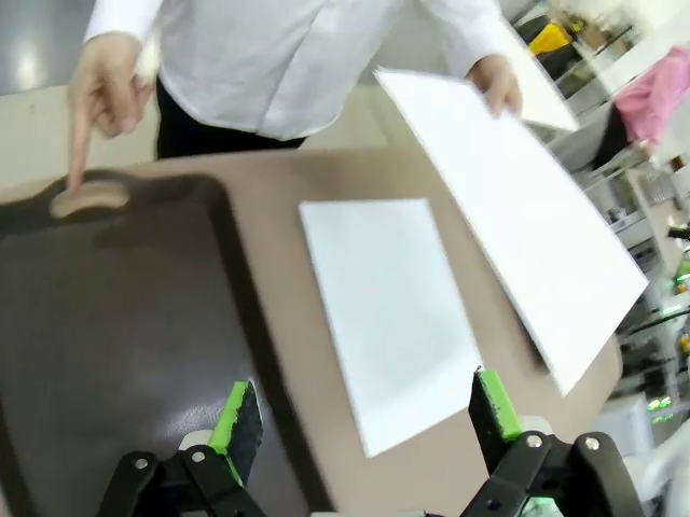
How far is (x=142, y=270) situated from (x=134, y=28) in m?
0.224

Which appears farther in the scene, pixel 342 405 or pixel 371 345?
pixel 371 345

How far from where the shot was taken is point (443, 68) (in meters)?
2.423

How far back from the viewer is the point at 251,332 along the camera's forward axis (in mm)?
364

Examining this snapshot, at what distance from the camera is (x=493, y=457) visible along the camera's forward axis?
0.103m

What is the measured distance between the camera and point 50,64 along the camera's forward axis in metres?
1.169

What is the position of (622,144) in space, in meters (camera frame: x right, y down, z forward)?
(1.583, -0.669, 1.732)

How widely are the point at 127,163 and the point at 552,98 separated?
1547mm

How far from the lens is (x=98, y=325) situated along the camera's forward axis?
0.300 metres

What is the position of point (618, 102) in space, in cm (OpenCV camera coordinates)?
(155.9, -90.7, 168.0)

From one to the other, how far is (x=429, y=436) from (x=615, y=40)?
405.1cm

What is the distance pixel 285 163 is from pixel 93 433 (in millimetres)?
369

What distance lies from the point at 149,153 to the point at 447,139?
1.276m

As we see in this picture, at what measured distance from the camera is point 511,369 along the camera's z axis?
54.3 cm

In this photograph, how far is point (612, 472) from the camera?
68 millimetres

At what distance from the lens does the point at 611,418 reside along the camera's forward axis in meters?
1.437

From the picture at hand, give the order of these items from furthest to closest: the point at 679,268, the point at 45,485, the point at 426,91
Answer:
the point at 679,268
the point at 426,91
the point at 45,485

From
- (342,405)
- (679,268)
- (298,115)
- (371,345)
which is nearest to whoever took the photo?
(342,405)

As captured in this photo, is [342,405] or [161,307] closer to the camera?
[161,307]

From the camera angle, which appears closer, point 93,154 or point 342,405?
point 342,405

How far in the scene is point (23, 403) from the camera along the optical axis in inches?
9.37

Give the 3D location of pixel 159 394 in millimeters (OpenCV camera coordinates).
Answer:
(-164, 117, 307)

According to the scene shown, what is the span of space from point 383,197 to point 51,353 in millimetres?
442
